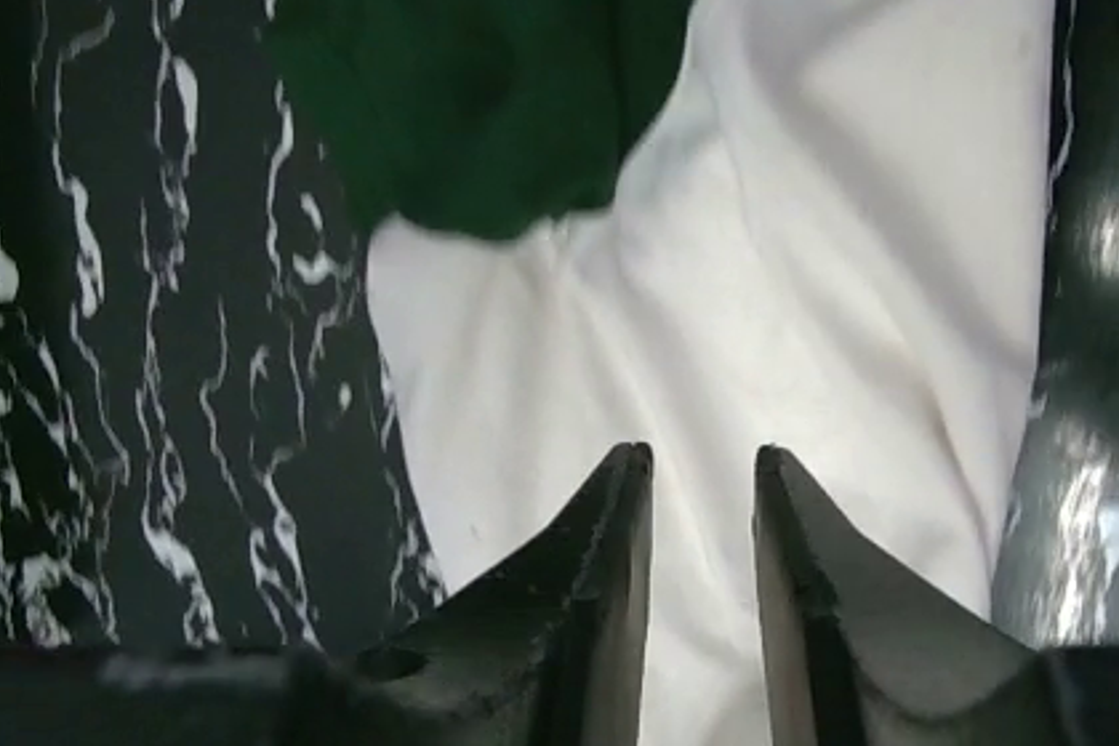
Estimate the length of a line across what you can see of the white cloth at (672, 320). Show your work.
Actual size ~ 21.6 cm
Opposite edges: (371, 298), (1036, 347)
Size in the image = sqrt((1036 - 371)**2 + (347 - 298)**2) = 667 px
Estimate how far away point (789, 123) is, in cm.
29.0
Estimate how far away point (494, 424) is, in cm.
35.2
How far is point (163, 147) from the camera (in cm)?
38.3
